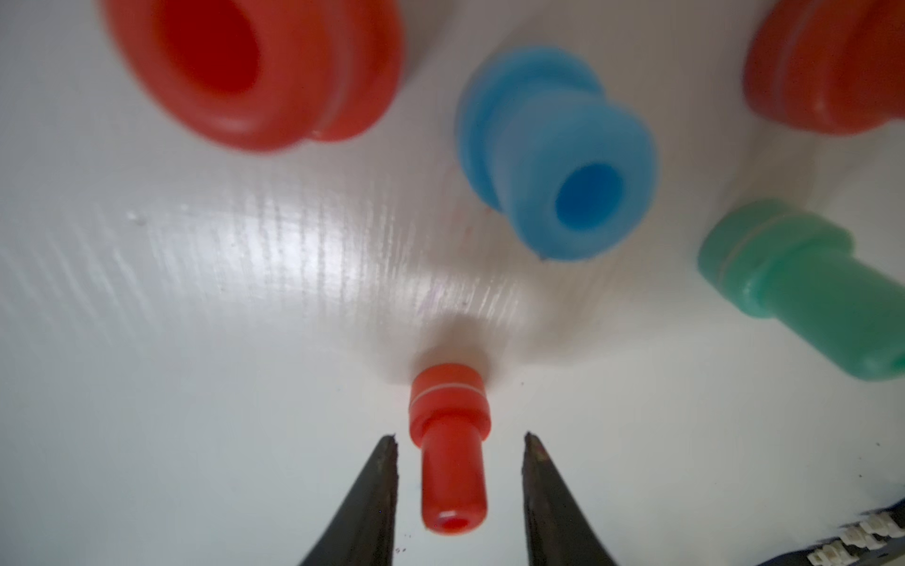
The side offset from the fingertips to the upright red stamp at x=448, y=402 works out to 0.4 cm to the left.
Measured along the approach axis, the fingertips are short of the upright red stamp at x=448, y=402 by 0.7 cm.
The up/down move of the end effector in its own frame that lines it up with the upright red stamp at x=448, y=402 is 1.4 cm up.
